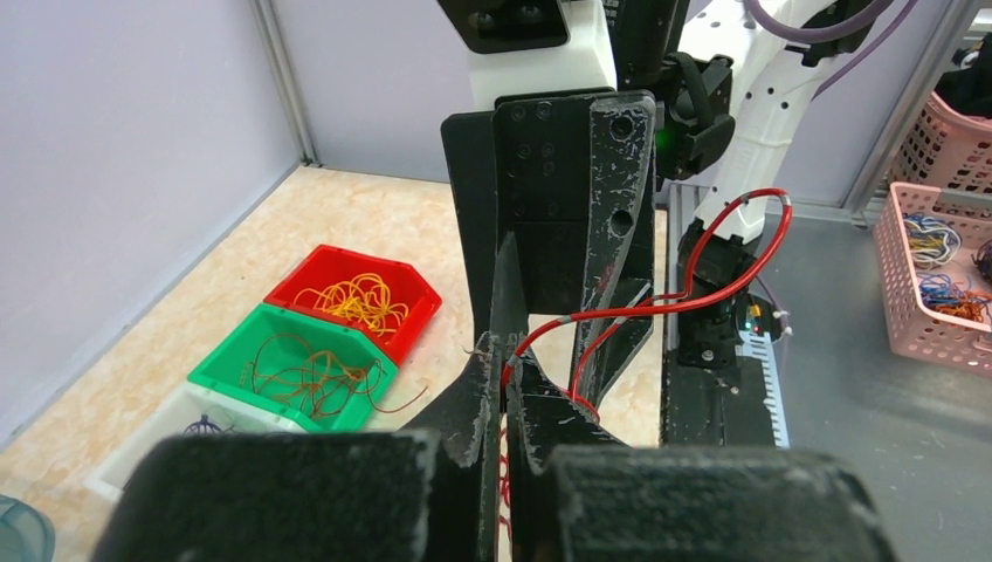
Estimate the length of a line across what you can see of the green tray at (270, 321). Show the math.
Physical size ≈ 18.8 cm
Opposite edges: (227, 336), (380, 401)
Apparent size = √((380 - 227)² + (401 - 336)²) = 166 px
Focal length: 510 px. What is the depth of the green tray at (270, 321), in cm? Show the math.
Depth = focal length × physical size / apparent size = 510 × 18.8 / 166 = 57.8 cm
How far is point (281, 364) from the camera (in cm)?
61.8
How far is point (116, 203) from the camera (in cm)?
67.0
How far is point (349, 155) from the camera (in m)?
1.035
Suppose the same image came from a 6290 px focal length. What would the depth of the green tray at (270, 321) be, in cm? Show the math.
Depth = focal length × physical size / apparent size = 6290 × 18.8 / 166 = 712.4 cm
